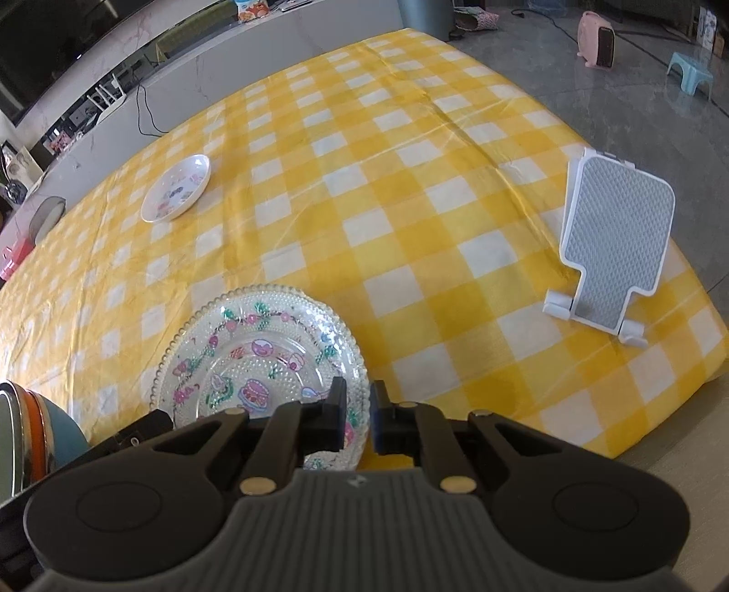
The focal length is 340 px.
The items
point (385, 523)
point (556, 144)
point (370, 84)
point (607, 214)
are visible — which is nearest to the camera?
point (385, 523)

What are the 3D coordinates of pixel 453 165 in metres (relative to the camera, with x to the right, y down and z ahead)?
(0.072, -0.109, 0.240)

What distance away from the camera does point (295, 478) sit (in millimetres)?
58

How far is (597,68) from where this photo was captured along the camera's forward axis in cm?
87.3

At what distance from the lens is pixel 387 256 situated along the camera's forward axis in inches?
8.61

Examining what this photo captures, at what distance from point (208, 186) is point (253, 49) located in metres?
1.38

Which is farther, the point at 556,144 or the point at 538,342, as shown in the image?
the point at 556,144

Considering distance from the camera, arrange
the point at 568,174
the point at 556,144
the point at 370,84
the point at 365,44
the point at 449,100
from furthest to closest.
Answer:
the point at 365,44
the point at 370,84
the point at 449,100
the point at 556,144
the point at 568,174

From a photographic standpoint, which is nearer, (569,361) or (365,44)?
(569,361)

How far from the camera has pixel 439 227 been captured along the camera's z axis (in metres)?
0.22

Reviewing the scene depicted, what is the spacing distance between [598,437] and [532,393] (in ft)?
0.15

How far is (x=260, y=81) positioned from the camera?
16.50 inches

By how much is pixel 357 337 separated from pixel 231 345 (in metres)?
0.08

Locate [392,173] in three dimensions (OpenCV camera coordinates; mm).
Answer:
(26, -104, 252)

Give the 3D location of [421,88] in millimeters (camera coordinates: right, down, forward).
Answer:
(65, -229, 301)

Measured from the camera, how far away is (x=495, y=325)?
18.0cm

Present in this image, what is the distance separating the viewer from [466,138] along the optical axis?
0.25 m

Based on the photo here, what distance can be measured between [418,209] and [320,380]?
13.5 centimetres

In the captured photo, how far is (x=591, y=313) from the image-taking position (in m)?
0.16

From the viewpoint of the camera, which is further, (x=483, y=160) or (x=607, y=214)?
(x=483, y=160)

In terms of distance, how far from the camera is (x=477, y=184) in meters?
0.23

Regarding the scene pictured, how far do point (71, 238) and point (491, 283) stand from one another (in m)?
0.58

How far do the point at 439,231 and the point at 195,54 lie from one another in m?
1.64
